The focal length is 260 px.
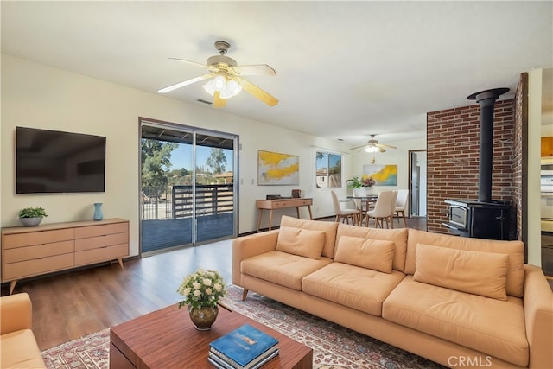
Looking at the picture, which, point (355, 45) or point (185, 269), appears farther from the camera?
point (185, 269)

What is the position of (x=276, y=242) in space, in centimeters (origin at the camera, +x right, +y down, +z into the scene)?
(0, 66, 299)

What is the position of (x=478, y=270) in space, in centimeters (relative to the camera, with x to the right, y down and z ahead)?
(139, 59, 182)

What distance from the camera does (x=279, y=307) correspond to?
2.50 metres

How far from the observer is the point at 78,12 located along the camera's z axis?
2.12m

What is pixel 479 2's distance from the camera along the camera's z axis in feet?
6.35

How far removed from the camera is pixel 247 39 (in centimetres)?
248

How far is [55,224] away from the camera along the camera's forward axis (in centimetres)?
321

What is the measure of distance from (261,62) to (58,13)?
5.93 feet

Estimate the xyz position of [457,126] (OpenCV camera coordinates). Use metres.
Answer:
(3.22, -1.03, 4.68)

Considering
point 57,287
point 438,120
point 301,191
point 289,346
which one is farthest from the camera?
point 301,191

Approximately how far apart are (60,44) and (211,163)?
287 cm

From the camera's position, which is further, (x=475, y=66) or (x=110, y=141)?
(x=110, y=141)

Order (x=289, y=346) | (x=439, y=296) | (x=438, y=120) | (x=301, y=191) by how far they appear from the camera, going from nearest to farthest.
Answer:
(x=289, y=346)
(x=439, y=296)
(x=438, y=120)
(x=301, y=191)

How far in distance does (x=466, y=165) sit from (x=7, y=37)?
6335mm

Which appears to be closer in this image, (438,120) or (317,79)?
(317,79)

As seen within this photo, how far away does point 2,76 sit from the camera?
2879 mm

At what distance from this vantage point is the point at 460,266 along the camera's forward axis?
6.19ft

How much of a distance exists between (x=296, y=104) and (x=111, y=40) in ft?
9.43

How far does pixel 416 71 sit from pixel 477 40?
75cm

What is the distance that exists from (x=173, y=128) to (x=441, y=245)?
416 centimetres

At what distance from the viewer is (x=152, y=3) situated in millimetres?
1992

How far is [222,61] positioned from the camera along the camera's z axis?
7.92 feet
